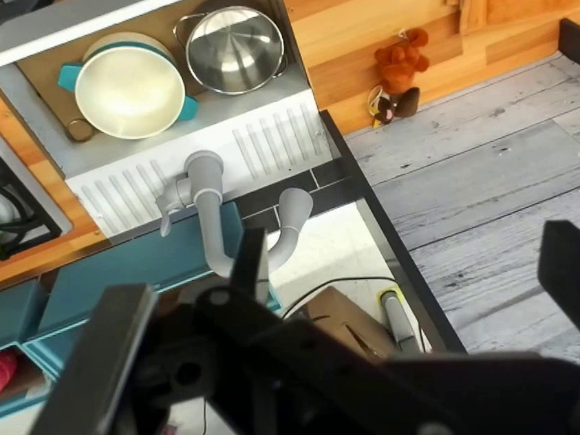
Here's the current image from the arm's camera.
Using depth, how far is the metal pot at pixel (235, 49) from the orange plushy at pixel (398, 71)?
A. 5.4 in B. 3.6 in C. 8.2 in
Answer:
C.
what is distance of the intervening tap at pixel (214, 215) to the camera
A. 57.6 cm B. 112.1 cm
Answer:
A.
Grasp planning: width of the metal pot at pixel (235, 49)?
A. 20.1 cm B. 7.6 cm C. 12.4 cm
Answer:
C.
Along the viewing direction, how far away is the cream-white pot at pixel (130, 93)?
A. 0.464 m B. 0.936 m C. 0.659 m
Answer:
C.
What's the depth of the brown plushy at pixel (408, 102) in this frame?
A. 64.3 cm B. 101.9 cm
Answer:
A.
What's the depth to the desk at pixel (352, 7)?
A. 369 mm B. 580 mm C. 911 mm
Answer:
B.
